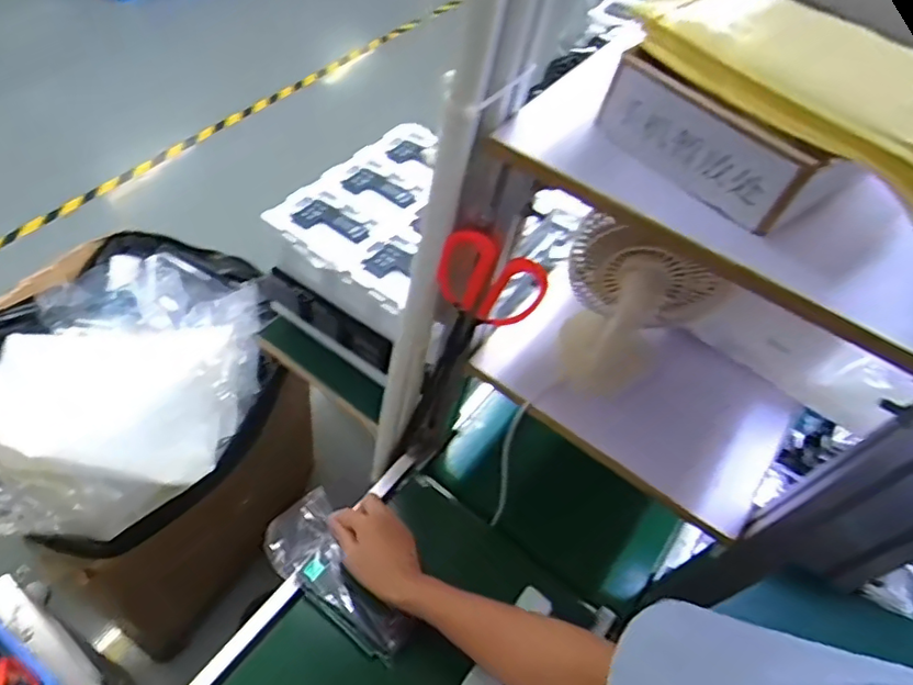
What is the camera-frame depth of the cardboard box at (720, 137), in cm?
46.8
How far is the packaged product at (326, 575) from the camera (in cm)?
67.2
